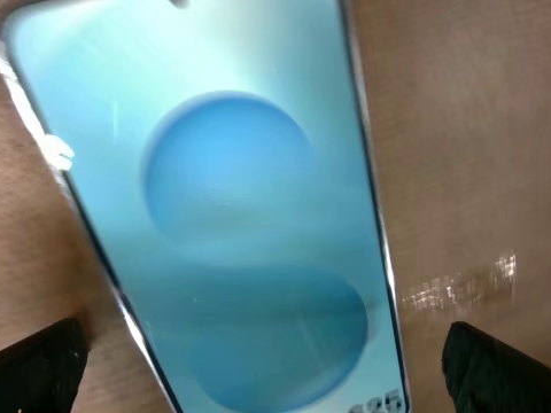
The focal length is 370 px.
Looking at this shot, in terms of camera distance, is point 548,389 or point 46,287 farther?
point 46,287

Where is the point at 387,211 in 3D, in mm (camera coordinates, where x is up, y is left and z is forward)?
(-2, -33, 111)

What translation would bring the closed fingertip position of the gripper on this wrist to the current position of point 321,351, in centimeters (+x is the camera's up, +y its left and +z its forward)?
(-0.9, -1.6, 1.5)

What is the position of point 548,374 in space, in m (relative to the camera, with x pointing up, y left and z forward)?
(-0.030, -0.049, 0.067)

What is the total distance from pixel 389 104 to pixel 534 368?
0.068 meters

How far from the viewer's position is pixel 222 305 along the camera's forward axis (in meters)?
0.098

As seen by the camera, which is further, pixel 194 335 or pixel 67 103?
pixel 194 335

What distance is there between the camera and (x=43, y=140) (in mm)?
77

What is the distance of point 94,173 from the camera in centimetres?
8.1

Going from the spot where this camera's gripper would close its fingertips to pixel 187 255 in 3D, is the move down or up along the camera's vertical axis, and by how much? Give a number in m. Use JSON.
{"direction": "up", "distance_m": 0.022}

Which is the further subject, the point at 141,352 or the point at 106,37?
the point at 141,352

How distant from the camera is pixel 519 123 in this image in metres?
0.113

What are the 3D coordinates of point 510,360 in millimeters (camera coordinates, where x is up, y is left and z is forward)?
(-30, -46, 73)

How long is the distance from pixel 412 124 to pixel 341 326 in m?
0.061

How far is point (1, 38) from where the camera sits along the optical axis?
74 millimetres

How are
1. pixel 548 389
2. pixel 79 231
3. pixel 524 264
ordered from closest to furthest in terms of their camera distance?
pixel 548 389 < pixel 79 231 < pixel 524 264

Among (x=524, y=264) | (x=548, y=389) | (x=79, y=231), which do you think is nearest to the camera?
(x=548, y=389)

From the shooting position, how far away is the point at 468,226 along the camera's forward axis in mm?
120

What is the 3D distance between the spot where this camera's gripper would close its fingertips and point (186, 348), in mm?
23

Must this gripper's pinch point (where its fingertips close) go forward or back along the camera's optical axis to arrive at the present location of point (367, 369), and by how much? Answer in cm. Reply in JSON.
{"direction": "forward", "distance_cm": 2.2}

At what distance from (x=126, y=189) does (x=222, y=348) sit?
50 millimetres

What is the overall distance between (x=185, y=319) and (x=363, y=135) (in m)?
0.067

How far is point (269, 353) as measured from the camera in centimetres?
10.6

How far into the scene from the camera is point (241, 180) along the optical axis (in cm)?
8.9

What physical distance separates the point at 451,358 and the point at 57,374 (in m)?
0.093

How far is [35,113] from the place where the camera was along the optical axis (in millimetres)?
75

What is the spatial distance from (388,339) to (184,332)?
0.206 feet
